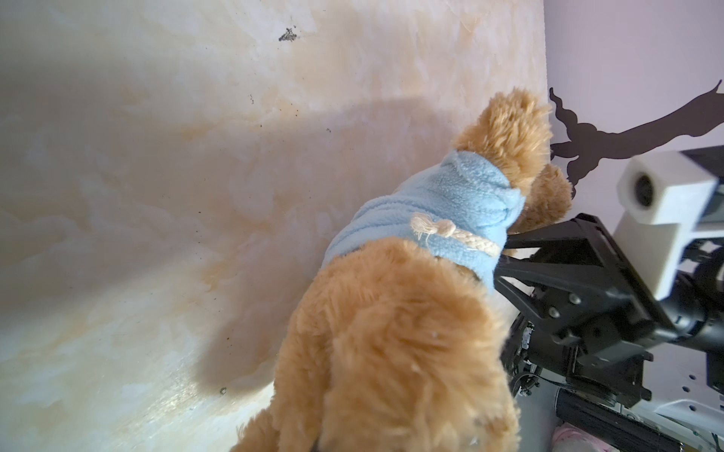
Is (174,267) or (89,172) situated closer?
(89,172)

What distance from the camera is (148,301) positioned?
0.123 metres

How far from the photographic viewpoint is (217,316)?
14.2 cm

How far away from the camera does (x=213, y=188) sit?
0.139m

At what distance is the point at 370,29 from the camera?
8.16 inches

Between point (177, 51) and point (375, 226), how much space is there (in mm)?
129

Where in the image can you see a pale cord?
(451,234)

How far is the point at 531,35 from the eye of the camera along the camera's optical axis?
0.450 meters

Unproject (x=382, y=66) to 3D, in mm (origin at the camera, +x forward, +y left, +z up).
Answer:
(217, -14, 119)

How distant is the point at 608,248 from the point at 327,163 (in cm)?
22.1

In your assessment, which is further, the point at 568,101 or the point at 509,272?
the point at 568,101

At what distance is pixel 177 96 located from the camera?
127 millimetres

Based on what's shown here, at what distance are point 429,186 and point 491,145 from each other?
3.6 centimetres

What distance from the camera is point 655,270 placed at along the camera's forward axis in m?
0.165

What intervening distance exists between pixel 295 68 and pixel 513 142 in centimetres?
13.8

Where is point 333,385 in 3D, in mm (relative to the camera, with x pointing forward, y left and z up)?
(67, 8, -42)

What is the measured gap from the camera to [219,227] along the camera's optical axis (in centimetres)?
14.2
